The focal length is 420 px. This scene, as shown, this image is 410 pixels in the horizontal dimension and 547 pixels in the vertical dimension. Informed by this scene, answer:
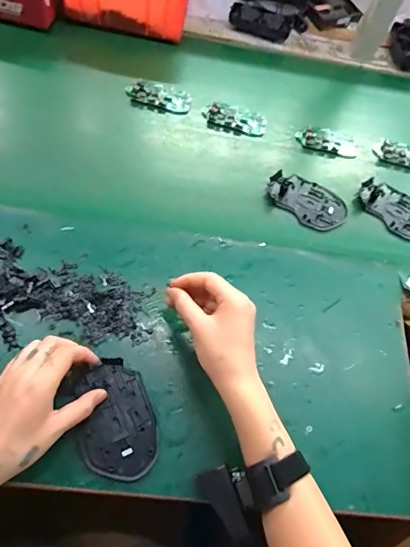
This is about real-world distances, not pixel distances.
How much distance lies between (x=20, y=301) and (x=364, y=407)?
402 mm

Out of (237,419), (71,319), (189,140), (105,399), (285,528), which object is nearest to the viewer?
(285,528)

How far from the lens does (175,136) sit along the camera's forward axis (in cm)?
62.4

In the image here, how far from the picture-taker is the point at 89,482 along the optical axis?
1.326 feet

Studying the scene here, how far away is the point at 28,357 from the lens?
399mm

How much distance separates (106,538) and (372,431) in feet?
1.024

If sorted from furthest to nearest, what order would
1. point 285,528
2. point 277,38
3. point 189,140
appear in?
point 277,38, point 189,140, point 285,528

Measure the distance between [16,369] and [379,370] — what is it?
0.397m

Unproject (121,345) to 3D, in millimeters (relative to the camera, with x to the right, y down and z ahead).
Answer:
(-92, 80, 466)

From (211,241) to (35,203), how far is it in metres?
0.227

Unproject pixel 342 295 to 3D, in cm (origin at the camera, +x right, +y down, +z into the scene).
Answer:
(17.5, 2.8, 53.6)

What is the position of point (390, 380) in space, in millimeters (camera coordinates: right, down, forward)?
(217, 125, 496)

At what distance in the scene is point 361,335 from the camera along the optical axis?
0.519 m

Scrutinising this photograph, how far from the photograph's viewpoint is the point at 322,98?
2.533 ft

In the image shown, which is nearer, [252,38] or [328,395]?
[328,395]

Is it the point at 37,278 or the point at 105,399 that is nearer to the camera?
the point at 105,399

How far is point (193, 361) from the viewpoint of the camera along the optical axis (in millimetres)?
476

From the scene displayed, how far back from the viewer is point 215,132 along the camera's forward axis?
0.640 metres

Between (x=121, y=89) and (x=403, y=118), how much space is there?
0.506 m

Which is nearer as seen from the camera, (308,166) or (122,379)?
(122,379)

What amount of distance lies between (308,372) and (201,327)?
6.22 inches

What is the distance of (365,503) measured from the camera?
0.428 m

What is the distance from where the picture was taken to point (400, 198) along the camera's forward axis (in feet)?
2.067
